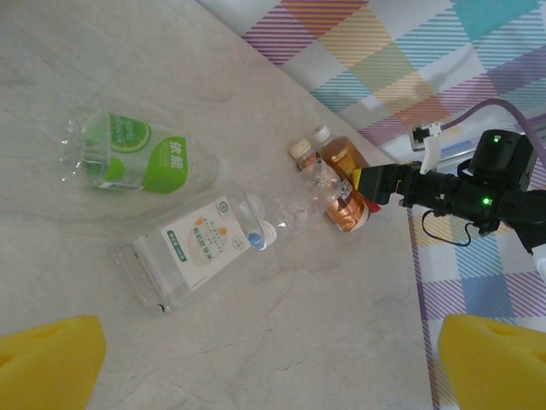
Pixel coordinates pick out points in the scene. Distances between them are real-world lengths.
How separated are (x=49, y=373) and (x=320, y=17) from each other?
54.4 centimetres

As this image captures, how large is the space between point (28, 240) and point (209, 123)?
24.0cm

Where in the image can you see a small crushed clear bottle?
(293,213)

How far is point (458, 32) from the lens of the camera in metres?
0.516

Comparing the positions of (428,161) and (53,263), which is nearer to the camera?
(53,263)

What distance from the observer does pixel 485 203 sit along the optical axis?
0.433 meters

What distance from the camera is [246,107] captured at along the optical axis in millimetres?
485

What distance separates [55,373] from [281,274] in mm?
384

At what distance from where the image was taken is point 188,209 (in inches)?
12.10

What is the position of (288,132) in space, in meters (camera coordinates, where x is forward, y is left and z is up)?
(0.545, -0.034, 0.119)

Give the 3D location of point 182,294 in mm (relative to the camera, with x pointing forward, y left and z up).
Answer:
(279, 72, -73)

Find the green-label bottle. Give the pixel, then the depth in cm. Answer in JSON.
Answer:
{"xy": [129, 154], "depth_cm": 27.2}

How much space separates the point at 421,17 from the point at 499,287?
57.2 cm

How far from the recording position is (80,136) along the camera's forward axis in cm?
26.7

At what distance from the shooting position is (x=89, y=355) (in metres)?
0.086

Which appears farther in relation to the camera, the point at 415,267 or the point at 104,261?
the point at 415,267

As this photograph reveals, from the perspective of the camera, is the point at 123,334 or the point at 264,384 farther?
the point at 264,384

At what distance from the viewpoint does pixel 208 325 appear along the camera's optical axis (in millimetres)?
350

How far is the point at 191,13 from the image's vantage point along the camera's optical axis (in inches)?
17.72

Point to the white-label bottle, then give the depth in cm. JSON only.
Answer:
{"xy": [200, 248], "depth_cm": 30.6}
